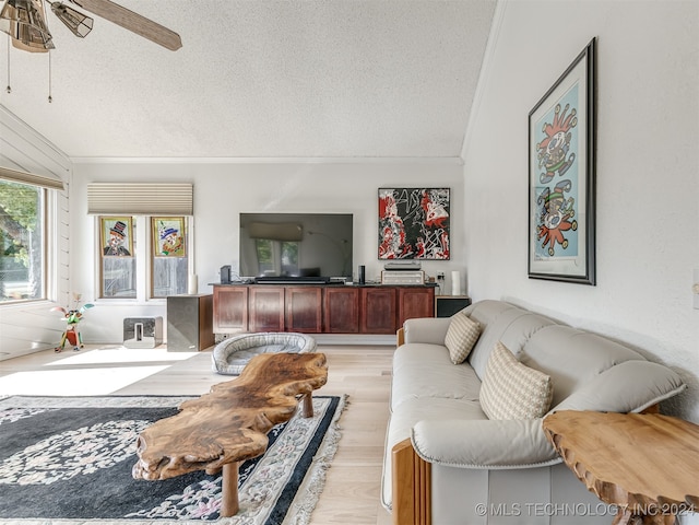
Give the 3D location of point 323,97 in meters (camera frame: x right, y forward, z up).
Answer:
(-0.28, 3.87, 1.76)

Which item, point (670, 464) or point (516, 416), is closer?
point (670, 464)

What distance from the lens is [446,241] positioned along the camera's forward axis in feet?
15.6

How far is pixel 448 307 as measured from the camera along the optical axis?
4238 mm

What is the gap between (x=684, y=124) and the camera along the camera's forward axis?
1175mm

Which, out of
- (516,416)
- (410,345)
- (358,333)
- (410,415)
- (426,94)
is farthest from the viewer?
(358,333)

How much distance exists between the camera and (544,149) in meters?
2.20

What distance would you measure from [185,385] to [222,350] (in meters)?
0.47

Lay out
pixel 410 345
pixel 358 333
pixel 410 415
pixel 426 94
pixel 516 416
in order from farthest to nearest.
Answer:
pixel 358 333, pixel 426 94, pixel 410 345, pixel 410 415, pixel 516 416

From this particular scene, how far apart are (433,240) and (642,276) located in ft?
11.2

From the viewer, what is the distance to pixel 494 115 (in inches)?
131

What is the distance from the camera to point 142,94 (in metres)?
3.88

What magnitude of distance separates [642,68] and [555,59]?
2.88 ft

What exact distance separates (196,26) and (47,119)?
8.41 feet

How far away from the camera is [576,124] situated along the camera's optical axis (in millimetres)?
1848

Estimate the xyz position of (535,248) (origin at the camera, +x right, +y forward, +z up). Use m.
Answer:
(1.22, 2.37, 0.09)

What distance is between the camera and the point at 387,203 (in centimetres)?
482

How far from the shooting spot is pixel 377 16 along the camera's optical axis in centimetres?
304

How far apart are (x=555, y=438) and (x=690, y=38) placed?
1.31 m

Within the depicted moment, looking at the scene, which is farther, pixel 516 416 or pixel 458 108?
pixel 458 108

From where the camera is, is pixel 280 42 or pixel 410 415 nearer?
pixel 410 415

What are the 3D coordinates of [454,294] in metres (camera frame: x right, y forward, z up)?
(1.32, 4.51, -0.40)

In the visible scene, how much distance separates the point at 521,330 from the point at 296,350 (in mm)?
2427
